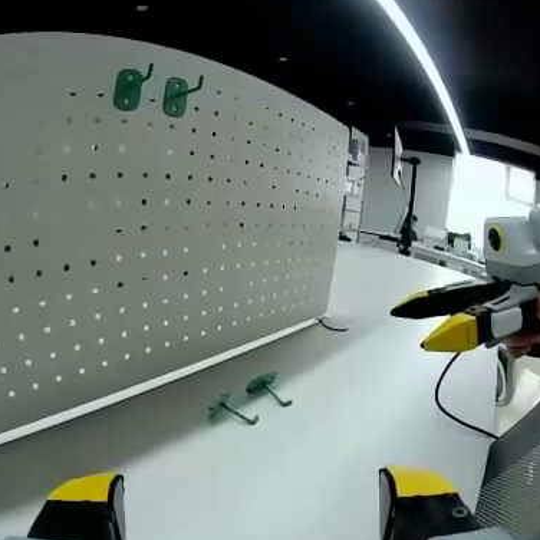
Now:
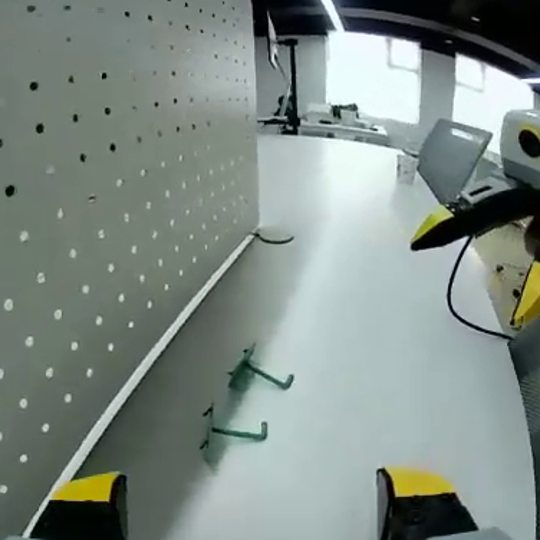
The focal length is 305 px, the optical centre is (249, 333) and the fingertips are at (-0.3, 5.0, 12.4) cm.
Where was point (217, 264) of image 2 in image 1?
[272, 330]
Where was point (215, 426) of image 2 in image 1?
[225, 404]
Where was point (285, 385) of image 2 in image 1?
[284, 404]
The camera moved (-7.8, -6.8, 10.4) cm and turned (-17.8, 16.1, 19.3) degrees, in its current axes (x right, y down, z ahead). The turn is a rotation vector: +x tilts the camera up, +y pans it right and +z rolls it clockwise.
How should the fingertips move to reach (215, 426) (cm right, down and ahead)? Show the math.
Match in image 1: (225, 404)
Lens distortion: small
Corrected for the turn = (225, 404) rotated by (17.8, -16.1, -19.3) degrees = (147, 329)
Parallax in y = 329 - 426 = -97 px
Pixels from centre = 329 - 333 = -4 px
Depth = (focal length * move down - pixels from centre * move ahead) / parallax = (305 * (-6.8) - (-4) * 10.4) / (-97) = (-2074 - (-41.6)) / (-97) = -2032.4 / (-97) = 21.0 cm
Right of the camera ~ -2.4 cm
Down from the camera ~ 6.6 cm
From the fingertips = (right, down, depth) - fingertips = (-2.4, 6.6, 21.0) - (-0.3, 5.0, 12.4) = (-2.1, 1.6, 8.6) cm
Between the fingers? no
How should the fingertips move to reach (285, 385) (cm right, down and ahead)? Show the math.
Match in image 1: (284, 404)
Lens distortion: small
Corrected for the turn = (284, 404) rotated by (17.8, -16.1, -19.3) degrees = (204, 308)
Parallax in x = 204 - 285 = -81 px
Pixels from centre = 204 - 249 = -45 px
Depth = (focal length * move right - pixels from centre * move ahead) / parallax = (305 * (-7.8) - (-45) * 10.4) / (-81) = (-2379 - (-468)) / (-81) = -1911 / (-81) = 23.6 cm
Right of the camera = (x - centre x) * depth / focal length = (285 - 249) * 23.6 / 305 = 2.8 cm
Down from the camera = (y - centre y) * depth / focal length = (385 - 333) * 23.6 / 305 = 4.0 cm
From the fingertips = (right, down, depth) - fingertips = (2.8, 4.0, 23.6) - (-0.3, 5.0, 12.4) = (3.1, -1.0, 11.2) cm
Between the fingers? no
